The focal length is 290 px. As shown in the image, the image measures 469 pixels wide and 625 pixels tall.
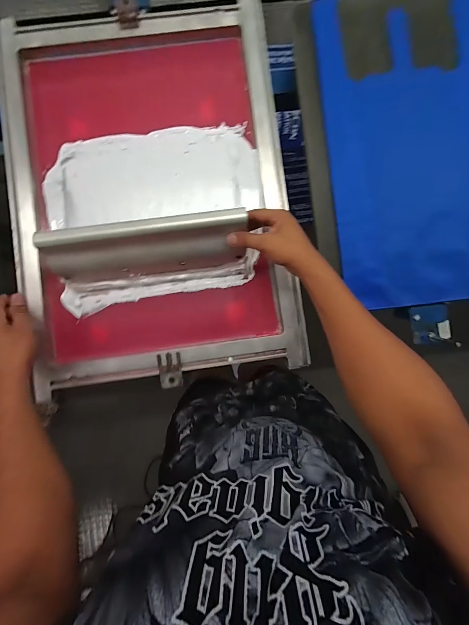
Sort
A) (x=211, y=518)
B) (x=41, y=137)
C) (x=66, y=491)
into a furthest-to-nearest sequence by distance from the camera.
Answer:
1. (x=41, y=137)
2. (x=66, y=491)
3. (x=211, y=518)

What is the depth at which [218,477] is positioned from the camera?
0.326 meters

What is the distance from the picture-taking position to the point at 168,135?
0.500 metres

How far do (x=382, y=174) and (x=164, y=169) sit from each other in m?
0.410

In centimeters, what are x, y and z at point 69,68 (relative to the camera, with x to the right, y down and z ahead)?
(-30.2, -44.8, 46.1)

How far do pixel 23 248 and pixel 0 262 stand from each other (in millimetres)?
96

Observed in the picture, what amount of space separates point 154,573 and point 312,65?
29.10 inches

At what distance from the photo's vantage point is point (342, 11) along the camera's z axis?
0.498 metres

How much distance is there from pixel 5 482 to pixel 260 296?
43.6cm

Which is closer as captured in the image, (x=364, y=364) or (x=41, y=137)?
(x=364, y=364)

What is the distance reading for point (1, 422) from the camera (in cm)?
37.6

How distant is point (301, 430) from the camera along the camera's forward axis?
0.422 m

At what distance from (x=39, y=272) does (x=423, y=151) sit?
73.5 cm

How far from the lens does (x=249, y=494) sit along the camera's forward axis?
0.962ft

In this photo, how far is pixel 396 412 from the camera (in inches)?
13.59

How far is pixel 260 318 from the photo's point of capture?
54.7 centimetres

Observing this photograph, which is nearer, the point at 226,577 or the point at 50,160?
the point at 226,577

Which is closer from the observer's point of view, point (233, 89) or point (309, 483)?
point (309, 483)

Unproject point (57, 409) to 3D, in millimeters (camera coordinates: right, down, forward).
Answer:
(-787, 409, 1310)

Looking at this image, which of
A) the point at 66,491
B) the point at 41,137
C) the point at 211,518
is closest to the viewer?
the point at 211,518

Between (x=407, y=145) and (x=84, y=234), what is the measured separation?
0.597 metres

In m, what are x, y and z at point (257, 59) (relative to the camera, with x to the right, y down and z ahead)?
(0.040, -0.454, 0.473)

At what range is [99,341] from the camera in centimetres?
53.5
